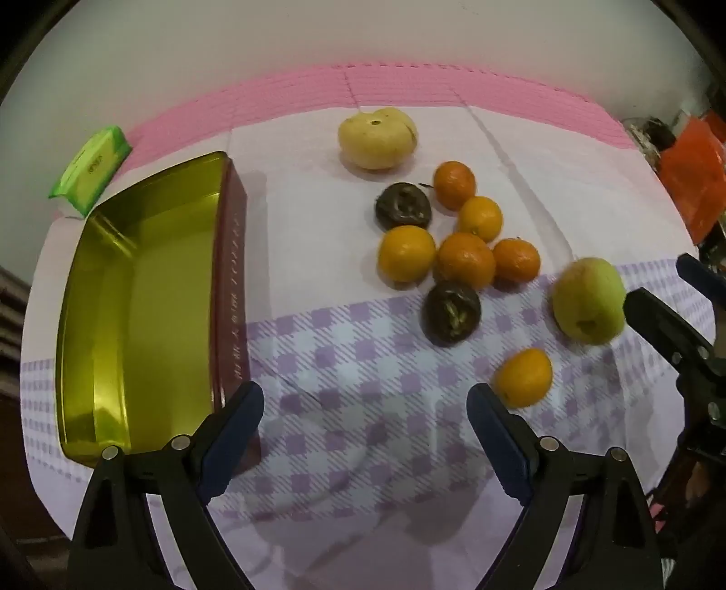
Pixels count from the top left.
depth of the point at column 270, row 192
Its depth is about 8.8 in.

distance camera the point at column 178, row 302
It's about 7.4 in away.

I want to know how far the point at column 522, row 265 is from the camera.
Depth: 6.8 in.

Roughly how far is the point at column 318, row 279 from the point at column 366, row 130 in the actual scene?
It comes to 5.0 in.

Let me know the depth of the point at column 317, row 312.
About 7.3 in from the camera.

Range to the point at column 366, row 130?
The point at column 366, row 130 sits about 7.5 in away.

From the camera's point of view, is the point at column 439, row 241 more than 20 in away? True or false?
false

